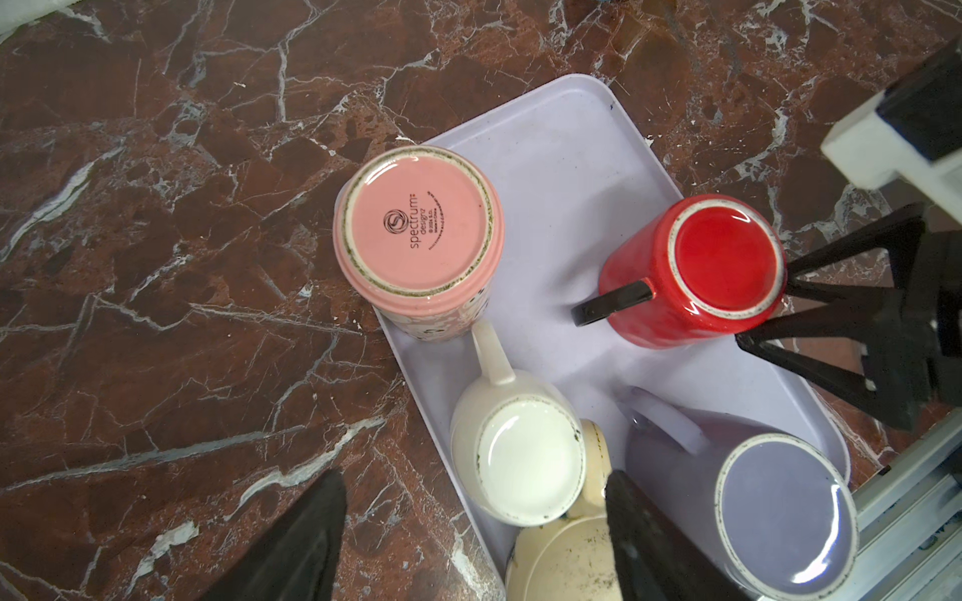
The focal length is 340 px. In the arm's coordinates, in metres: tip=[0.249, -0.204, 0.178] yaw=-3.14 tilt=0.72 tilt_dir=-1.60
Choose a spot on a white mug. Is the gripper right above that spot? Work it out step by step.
White mug: at (516, 426)
Going straight down, the gripper lands at: (472, 454)
Error right in the image ≈ 0.021 m
Error up in the image ≈ 0.012 m
Image right, in the arm's axes = (cos(yaw), sin(yaw)) = (cos(-3.14), sin(-3.14)) = (-1.000, -0.002)
Image up, in the arm's axes = (-sin(yaw), cos(yaw)) = (0.002, -1.000)
Move = error right × image right + error up × image up = 0.021 × (-1.000, -0.002) + 0.012 × (0.002, -1.000) = (-0.021, -0.012) m
Goal = tip + move = (0.249, -0.204) + (-0.021, -0.012) = (0.228, -0.216) m
Length of the move = √((-0.021)² + (-0.012)²) = 0.024 m
Lined up (within 0.02 m)? 0.024 ≥ 0.02, so no
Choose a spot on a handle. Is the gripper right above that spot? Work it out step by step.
Handle: at (643, 407)
Going straight down, the gripper lands at: (472, 454)
Error right in the image ≈ 0.109 m
Error up in the image ≈ 0.017 m
Image right, in the arm's axes = (cos(yaw), sin(yaw)) = (cos(-3.14), sin(-3.14)) = (-1.000, -0.002)
Image up, in the arm's axes = (-sin(yaw), cos(yaw)) = (0.002, -1.000)
Move = error right × image right + error up × image up = 0.109 × (-1.000, -0.002) + 0.017 × (0.002, -1.000) = (-0.109, -0.017) m
Goal = tip + move = (0.249, -0.204) + (-0.109, -0.017) = (0.140, -0.221) m
Length of the move = √((-0.109)² + (-0.017)²) = 0.110 m
Lined up (within 0.02 m)? 0.110 ≥ 0.02, so no
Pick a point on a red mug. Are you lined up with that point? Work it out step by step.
Red mug: at (693, 280)
Going straight down, the gripper lands at: (472, 454)
Error right in the image ≈ 0.133 m
Error up in the image ≈ 0.086 m
Image right, in the arm's axes = (cos(yaw), sin(yaw)) = (cos(-3.14), sin(-3.14)) = (-1.000, -0.002)
Image up, in the arm's axes = (-sin(yaw), cos(yaw)) = (0.002, -1.000)
Move = error right × image right + error up × image up = 0.133 × (-1.000, -0.002) + 0.086 × (0.002, -1.000) = (-0.133, -0.086) m
Goal = tip + move = (0.249, -0.204) + (-0.133, -0.086) = (0.116, -0.290) m
Length of the move = √((-0.133)² + (-0.086)²) = 0.158 m
Lined up (within 0.02 m)? 0.158 ≥ 0.02, so no
